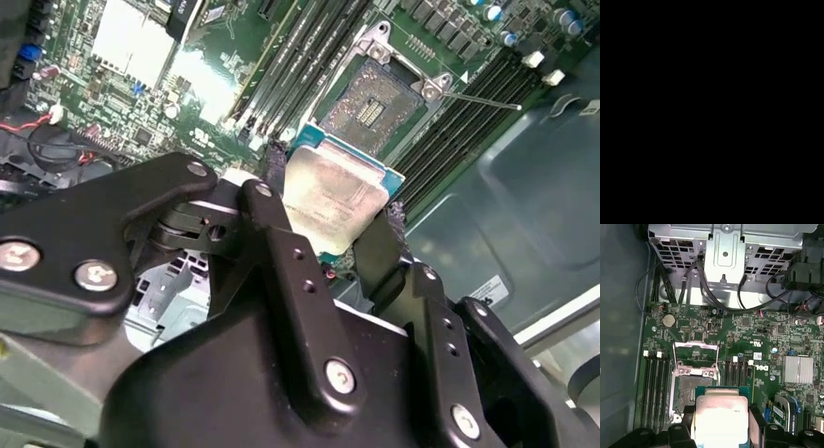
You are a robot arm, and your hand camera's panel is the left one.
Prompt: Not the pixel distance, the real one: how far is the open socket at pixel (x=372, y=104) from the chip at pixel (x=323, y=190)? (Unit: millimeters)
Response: 144 mm

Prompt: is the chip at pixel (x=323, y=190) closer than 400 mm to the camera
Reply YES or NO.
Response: YES

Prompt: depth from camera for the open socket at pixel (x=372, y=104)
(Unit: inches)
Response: 10.3 in

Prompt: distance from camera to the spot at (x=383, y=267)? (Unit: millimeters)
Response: 134 mm

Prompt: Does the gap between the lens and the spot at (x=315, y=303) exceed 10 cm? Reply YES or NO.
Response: NO

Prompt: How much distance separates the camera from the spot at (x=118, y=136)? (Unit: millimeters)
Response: 288 mm

